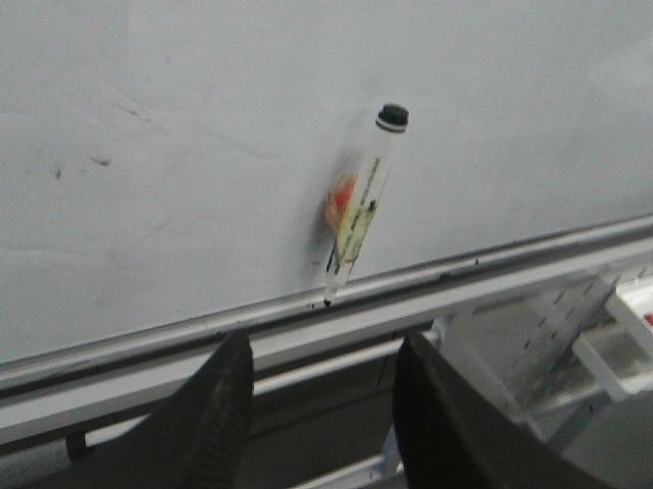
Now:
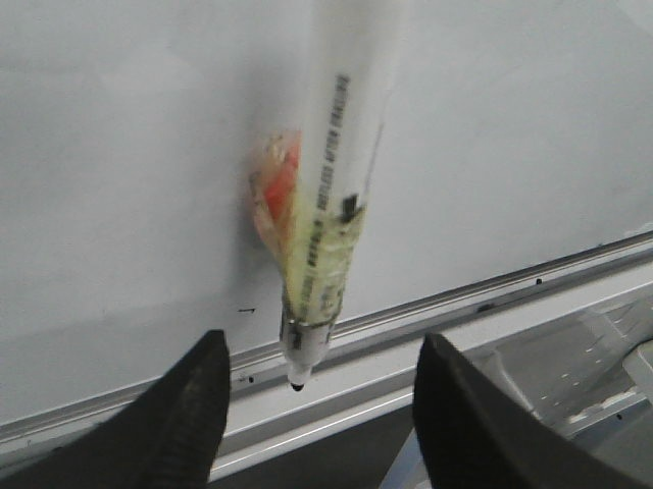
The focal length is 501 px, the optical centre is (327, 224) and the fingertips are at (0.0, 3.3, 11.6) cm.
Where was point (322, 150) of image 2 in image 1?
[366, 181]
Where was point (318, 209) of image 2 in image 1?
[360, 204]
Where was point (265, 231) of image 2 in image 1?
[332, 216]
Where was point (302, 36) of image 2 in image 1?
[366, 139]
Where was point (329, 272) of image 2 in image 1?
[358, 233]
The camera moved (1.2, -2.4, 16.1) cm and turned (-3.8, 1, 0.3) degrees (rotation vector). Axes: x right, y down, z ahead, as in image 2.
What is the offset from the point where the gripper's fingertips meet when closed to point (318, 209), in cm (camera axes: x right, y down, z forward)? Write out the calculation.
Same point in image 1: (360, 204)
Lens distortion: small, but the shift is too small to rely on once the turn is undone
Depth ~ 10.4 cm
Right of the camera = (x - centre x) * depth / focal length = (318 - 327) * 10.4 / 501 = -0.2 cm
Down from the camera = (y - centre y) * depth / focal length = (209 - 224) * 10.4 / 501 = -0.3 cm
From the fingertips = (right, down, depth) - fingertips = (-0.2, -0.3, 10.4) - (0.0, 3.3, 11.6) = (-0.2, -3.6, -1.2) cm
If I closed now, would that point be between the fingertips? no
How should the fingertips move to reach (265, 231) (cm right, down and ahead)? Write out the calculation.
Same point in image 1: (332, 216)
Lens distortion: small
Without the rotation = (332, 216) rotated by (3.8, -1, -0.3) degrees = (323, 183)
Disparity in x = 323 - 265 = 58 px
Pixels from centre = 323 - 327 = -4 px
Depth = (focal length * move right - pixels from centre * move ahead) / disparity = (501 * 1.2 - (-4) * 16.1) / 58 = (601.2 - (-64.4)) / 58 = 665.6 / 58 = 11.5 cm
Right of the camera = (x - centre x) * depth / focal length = (265 - 327) * 11.5 / 501 = -1.4 cm
Down from the camera = (y - centre y) * depth / focal length = (231 - 224) * 11.5 / 501 = 0.2 cm
From the fingertips = (right, down, depth) - fingertips = (-1.4, 0.2, 11.5) - (0.0, 3.3, 11.6) = (-1.4, -3.1, -0.1) cm
If I closed now, would that point be between the fingertips? no
